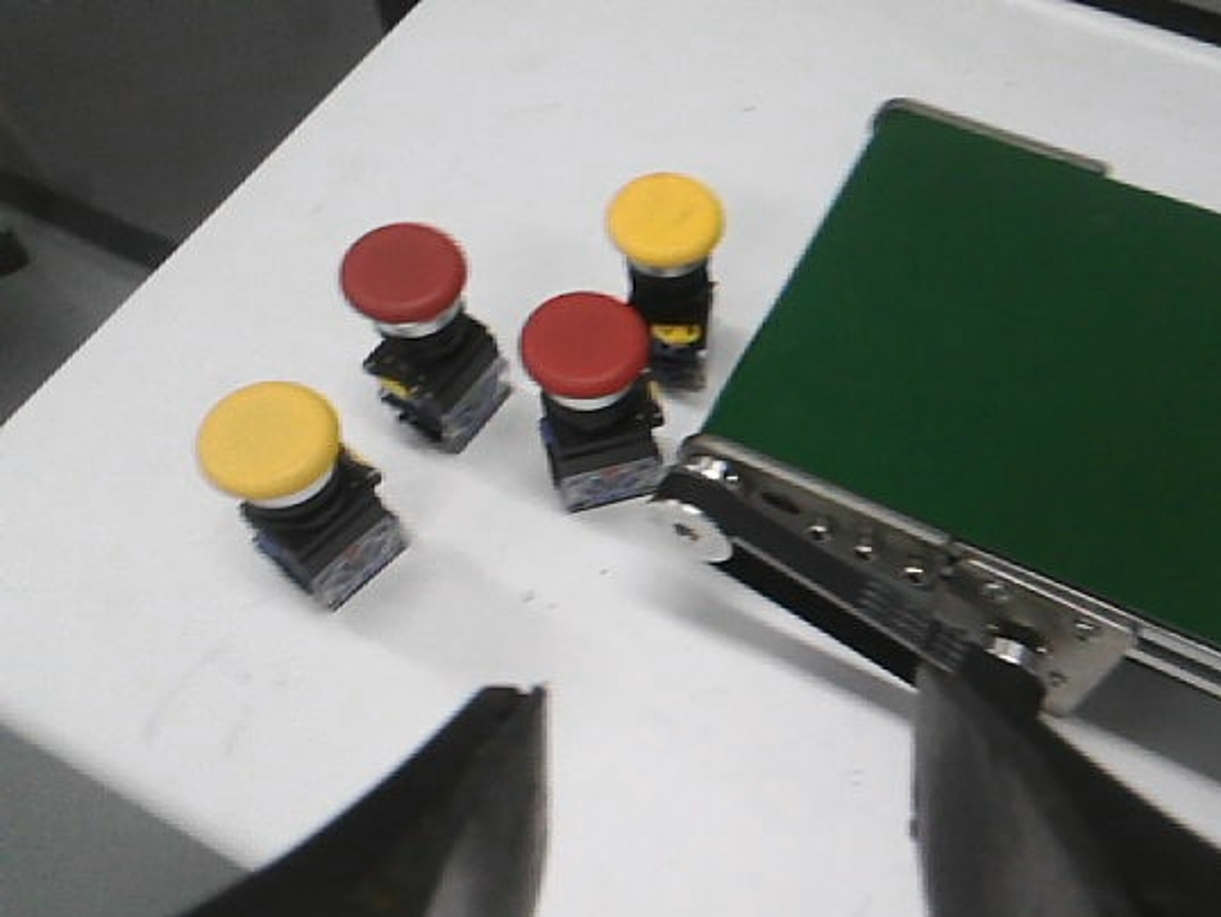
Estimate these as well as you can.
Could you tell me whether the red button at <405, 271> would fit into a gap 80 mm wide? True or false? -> True.
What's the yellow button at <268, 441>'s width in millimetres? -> Around 37 mm.
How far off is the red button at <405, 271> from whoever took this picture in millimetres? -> Around 337 mm.
